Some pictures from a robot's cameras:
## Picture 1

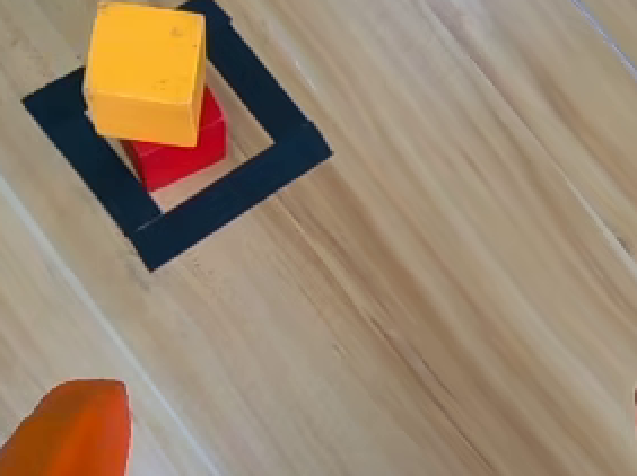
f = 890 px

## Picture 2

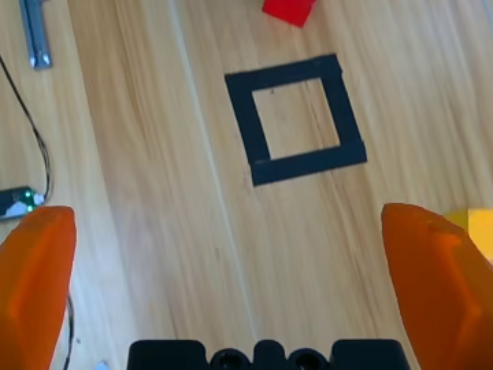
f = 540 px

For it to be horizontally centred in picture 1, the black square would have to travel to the right.
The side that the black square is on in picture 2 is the right.
